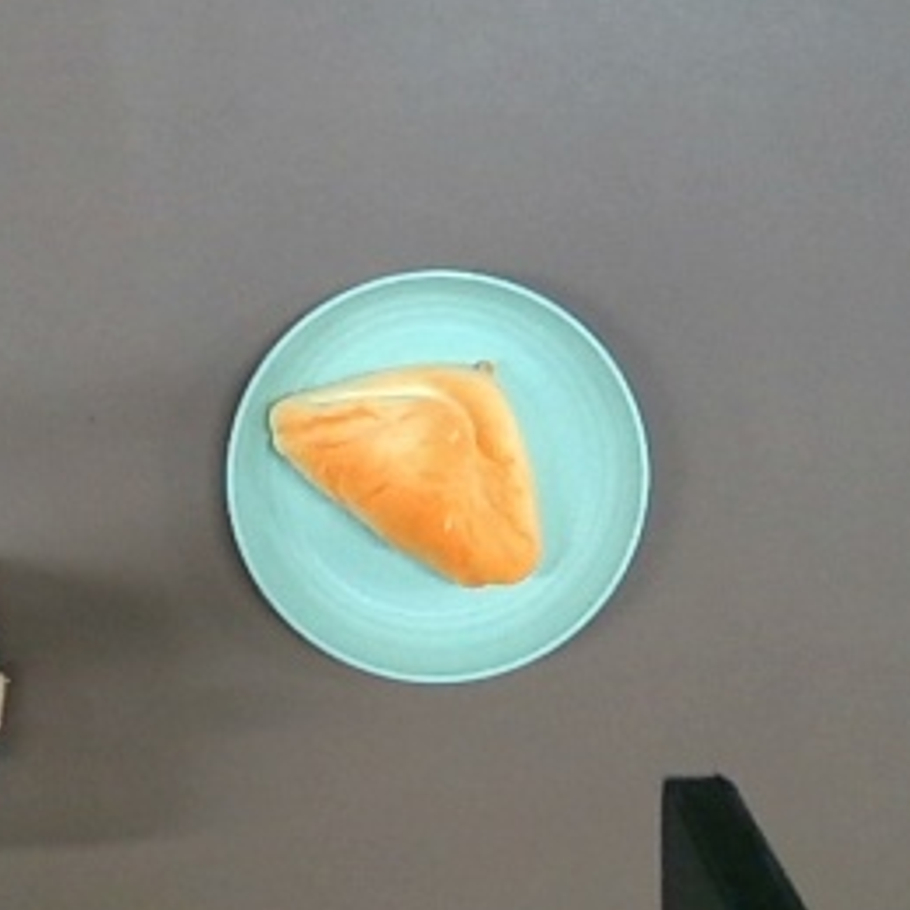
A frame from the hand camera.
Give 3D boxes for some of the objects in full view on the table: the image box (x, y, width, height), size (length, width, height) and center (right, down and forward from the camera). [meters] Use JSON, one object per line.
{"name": "light green plate", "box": [228, 270, 420, 412], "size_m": [0.196, 0.196, 0.017], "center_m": [-0.008, 0.010, 0.661]}

